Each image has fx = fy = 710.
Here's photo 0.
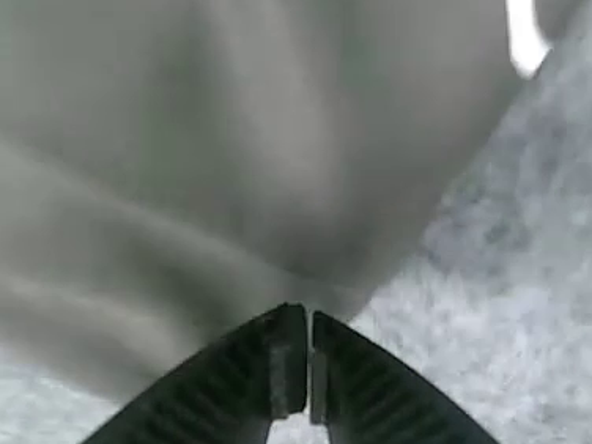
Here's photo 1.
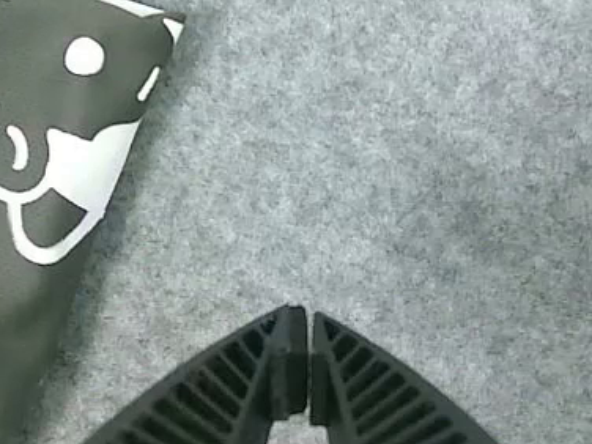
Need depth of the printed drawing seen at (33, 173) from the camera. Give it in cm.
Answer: 20.4 cm
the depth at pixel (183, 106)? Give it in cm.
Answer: 20.5 cm
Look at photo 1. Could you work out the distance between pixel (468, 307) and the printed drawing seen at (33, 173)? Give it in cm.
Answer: 13.0 cm
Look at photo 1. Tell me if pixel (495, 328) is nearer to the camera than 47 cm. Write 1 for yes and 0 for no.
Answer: 1
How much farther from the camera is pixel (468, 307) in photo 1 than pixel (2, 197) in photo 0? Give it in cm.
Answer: 7.0 cm
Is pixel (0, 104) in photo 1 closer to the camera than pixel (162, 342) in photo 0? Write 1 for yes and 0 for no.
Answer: 0
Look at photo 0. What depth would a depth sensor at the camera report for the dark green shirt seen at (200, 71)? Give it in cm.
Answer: 12.2 cm
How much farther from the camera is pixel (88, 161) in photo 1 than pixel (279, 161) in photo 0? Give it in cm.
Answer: 7.5 cm
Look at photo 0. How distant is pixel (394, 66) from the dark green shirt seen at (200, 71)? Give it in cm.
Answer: 3.3 cm
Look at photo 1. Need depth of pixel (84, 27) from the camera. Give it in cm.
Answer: 20.2 cm
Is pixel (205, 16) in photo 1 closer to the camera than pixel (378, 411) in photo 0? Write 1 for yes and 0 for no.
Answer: 0
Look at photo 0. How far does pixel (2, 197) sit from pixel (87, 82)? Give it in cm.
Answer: 3.1 cm
